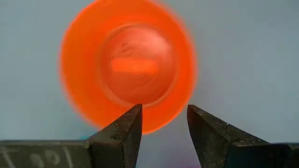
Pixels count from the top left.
What is the lateral distance, with direction, from the gripper tips to the red bowl at (128,70)?
3.4 cm to the left
Tell me whether the red bowl at (128,70) is above or below the gripper axis in the wrist view, and how far.
1.4 cm up
if the hand moves 2 cm straight ahead, does it still fall short of the red bowl at (128,70)
yes
